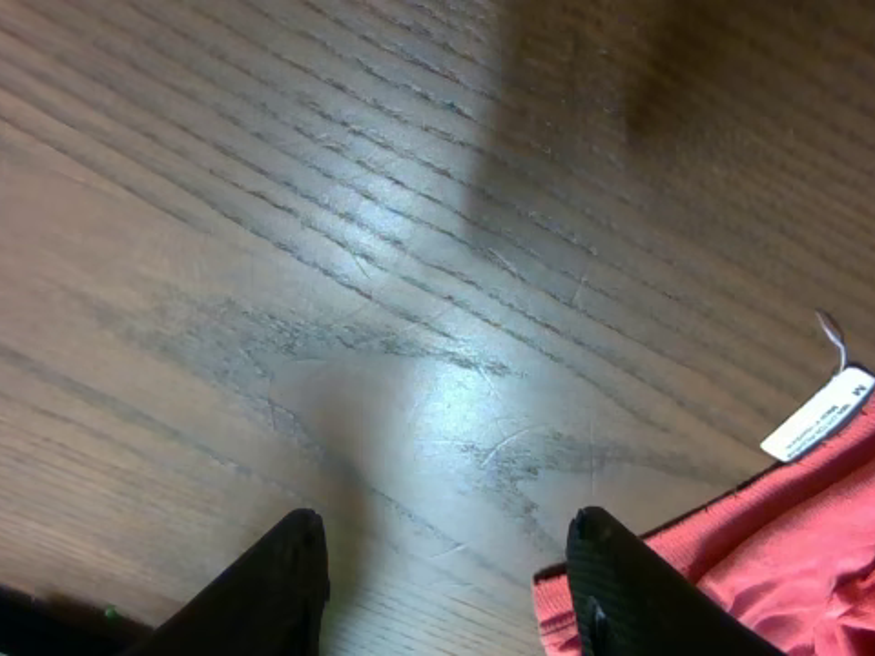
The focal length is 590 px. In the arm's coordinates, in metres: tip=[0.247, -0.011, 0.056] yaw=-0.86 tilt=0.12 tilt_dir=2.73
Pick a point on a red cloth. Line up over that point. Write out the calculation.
Red cloth: at (857, 554)
Spot straight below the gripper: (472, 333)
Error right in the picture ≈ 0.111 m
Error up in the picture ≈ -0.058 m
Picture right, in the arm's axes = (cos(yaw), sin(yaw)) = (cos(-0.86), sin(-0.86)) = (0.652, -0.758)
Picture up, in the arm's axes = (-sin(yaw), cos(yaw)) = (0.758, 0.652)
Move = error right * picture right + error up * picture up = 0.111 * (0.652, -0.758) + (-0.058) * (0.758, 0.652) = (0.028, -0.122) m
Target = tip + move = (0.247, -0.011) + (0.028, -0.122) = (0.275, -0.133) m
Length of the move = sqrt(0.028^2 + (-0.122)^2) = 0.125 m
Lined up already (within 0.02 m)? 0.125 >= 0.02, so no
